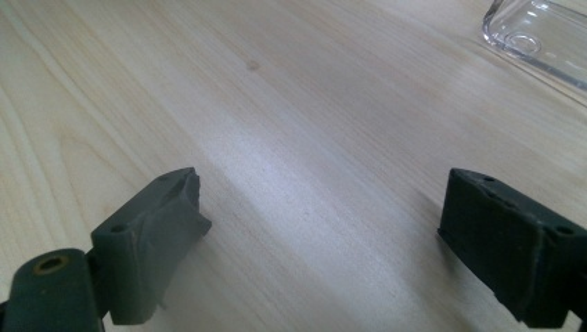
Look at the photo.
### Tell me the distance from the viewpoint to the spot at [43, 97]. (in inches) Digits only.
5.1

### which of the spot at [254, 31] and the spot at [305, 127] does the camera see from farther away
spot at [254, 31]

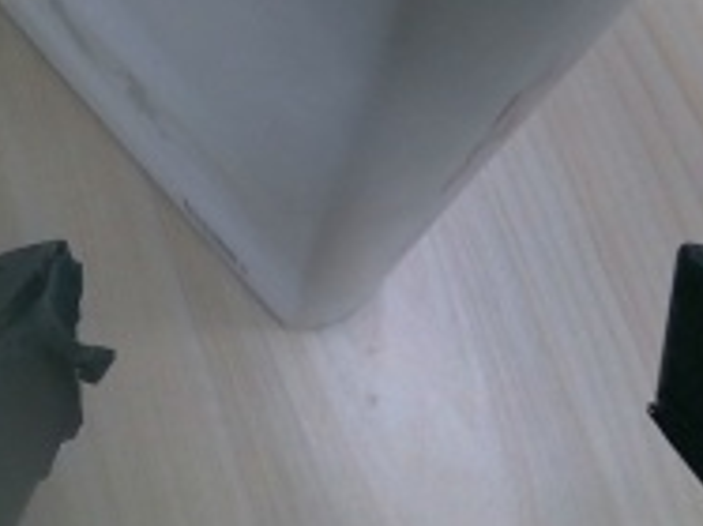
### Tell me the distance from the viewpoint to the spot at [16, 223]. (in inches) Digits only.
9.7

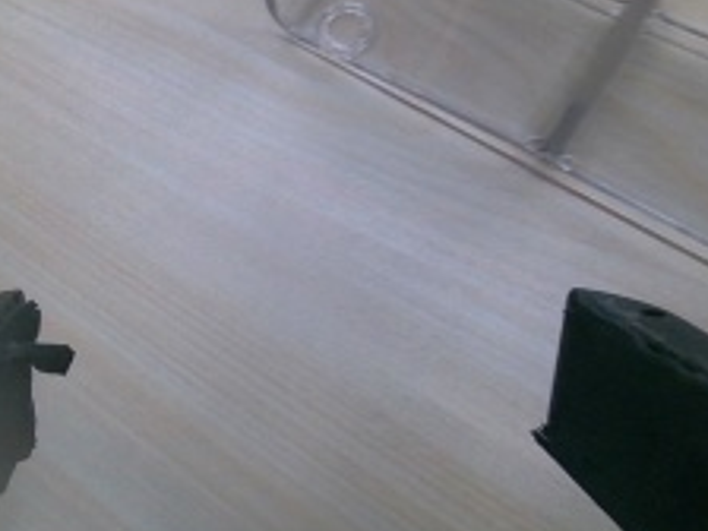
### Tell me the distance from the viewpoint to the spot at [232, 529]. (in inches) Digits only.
6.4

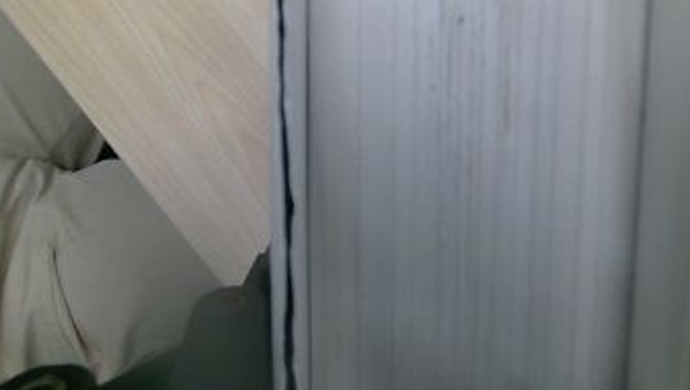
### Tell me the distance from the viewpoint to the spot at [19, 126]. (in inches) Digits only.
16.1

